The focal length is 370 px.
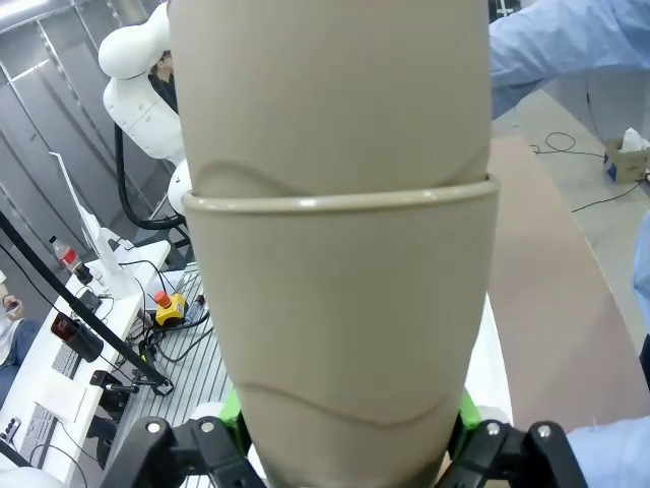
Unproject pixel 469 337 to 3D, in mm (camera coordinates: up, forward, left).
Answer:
(-18, 77, -33)

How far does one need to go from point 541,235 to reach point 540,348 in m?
0.239

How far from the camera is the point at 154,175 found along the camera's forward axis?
4194 mm

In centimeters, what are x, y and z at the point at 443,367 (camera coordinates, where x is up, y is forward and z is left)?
(-2.4, 7.4, -2.6)

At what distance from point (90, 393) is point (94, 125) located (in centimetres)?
353.2

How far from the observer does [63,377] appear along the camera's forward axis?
753 mm

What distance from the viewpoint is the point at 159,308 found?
99.5 centimetres

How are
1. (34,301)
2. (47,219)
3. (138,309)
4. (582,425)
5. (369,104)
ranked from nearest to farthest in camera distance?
(369,104)
(582,425)
(138,309)
(34,301)
(47,219)

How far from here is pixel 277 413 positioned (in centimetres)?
7.8

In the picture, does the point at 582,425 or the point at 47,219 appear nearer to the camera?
the point at 582,425

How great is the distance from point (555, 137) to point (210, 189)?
9.639 ft

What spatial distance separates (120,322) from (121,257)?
341 mm

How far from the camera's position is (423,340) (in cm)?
6.8

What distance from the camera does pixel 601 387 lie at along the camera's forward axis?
14.46 inches

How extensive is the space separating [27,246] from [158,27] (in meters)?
0.463

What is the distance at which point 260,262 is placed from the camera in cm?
6.2

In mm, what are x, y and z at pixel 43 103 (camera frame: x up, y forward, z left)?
(1468, 2469, 2666)

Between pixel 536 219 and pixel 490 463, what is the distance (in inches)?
26.47

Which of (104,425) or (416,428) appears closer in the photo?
(416,428)

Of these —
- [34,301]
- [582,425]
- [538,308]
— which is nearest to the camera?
[582,425]

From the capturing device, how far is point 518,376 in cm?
44.0

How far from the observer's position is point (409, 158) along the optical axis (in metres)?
0.055
